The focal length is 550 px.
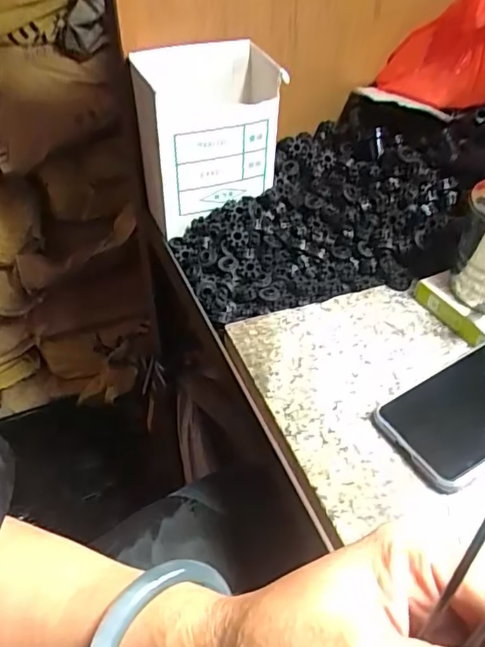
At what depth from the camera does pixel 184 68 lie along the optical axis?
20.94 inches

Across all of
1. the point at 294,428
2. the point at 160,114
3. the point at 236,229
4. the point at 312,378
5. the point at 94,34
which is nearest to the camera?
the point at 294,428

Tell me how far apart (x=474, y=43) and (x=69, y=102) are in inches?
25.99

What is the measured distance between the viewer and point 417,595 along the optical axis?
164mm

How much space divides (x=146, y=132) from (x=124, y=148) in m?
0.537

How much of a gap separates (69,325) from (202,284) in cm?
82.5

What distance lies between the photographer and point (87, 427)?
119.8 cm

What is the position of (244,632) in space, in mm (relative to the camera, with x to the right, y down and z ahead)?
(1, 96, 164)

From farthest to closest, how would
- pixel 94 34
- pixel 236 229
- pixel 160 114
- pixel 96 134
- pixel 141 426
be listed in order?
pixel 141 426 > pixel 96 134 > pixel 94 34 > pixel 236 229 > pixel 160 114

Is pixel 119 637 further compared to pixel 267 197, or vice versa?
pixel 267 197

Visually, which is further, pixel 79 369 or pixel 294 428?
pixel 79 369

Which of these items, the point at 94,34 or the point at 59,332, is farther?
the point at 59,332

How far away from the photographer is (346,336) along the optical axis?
43.9 cm

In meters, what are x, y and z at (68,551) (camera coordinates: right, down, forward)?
(-0.079, 0.104, 0.245)

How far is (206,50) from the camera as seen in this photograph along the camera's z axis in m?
0.526

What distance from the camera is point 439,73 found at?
554 millimetres

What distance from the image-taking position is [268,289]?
490mm

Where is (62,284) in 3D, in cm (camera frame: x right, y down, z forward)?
(-36.8, -7.9, 113.7)

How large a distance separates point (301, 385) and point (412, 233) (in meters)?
0.192

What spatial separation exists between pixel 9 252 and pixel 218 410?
0.492m

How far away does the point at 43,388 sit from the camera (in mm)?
1326

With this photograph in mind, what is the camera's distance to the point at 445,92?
1.845 feet

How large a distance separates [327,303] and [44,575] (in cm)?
31.2
